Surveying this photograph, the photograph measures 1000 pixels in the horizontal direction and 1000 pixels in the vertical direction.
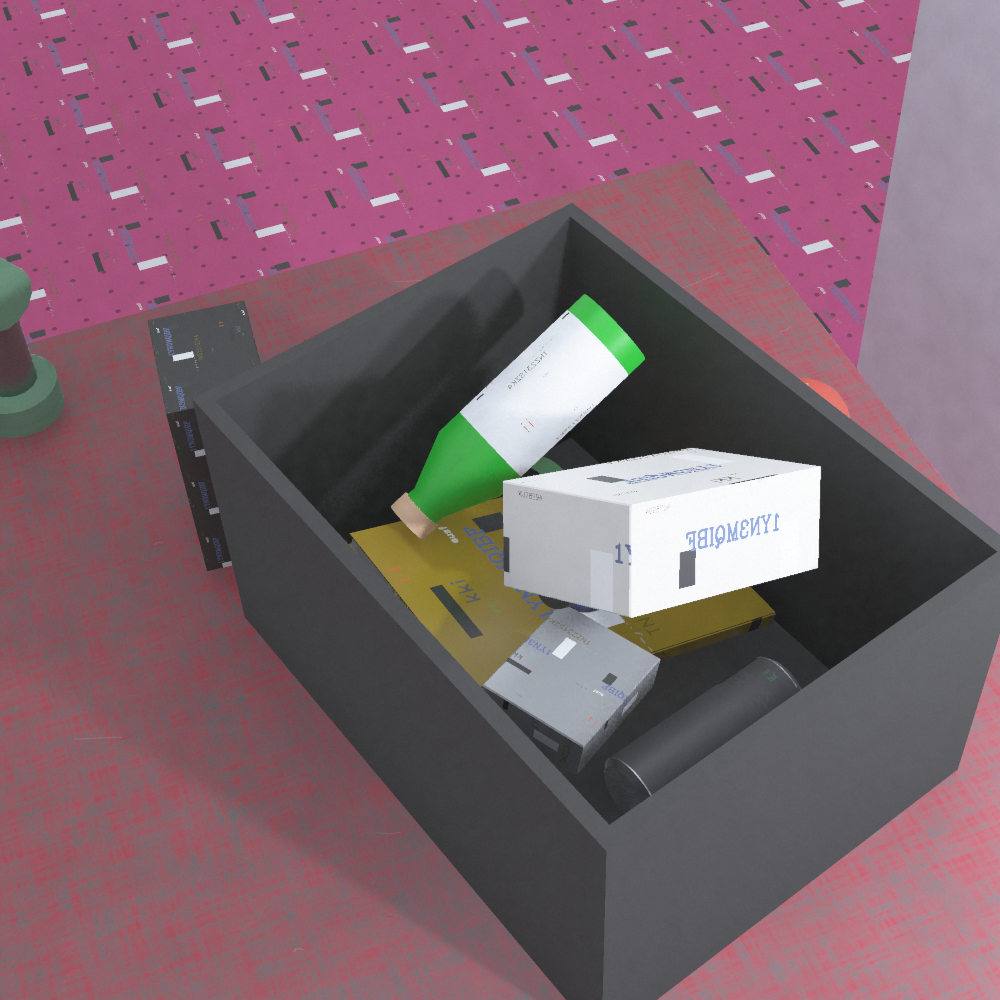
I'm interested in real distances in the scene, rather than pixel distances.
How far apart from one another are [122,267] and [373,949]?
164.7 cm

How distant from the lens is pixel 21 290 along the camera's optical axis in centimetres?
124.8

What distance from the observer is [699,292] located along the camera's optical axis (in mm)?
1414

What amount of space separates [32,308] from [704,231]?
4.208 ft

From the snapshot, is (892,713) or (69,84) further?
(69,84)

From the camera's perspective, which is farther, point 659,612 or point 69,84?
point 69,84

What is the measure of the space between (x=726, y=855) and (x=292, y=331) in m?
0.651

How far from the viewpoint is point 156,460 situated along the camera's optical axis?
4.287ft

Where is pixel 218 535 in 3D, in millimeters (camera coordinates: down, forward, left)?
(25, 1206, 201)

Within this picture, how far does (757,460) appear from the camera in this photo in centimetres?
98.7

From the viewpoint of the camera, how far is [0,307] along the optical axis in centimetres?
123.8

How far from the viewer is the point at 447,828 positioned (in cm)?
103.3

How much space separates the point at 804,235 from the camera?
247.4 cm

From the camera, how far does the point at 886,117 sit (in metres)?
2.657

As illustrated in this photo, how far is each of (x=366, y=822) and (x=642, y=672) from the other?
22.9 cm

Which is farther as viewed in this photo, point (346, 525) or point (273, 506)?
point (346, 525)

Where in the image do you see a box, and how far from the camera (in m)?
(660, 529), 0.878 m

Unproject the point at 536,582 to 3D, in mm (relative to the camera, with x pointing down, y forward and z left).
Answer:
(45, 920, -20)
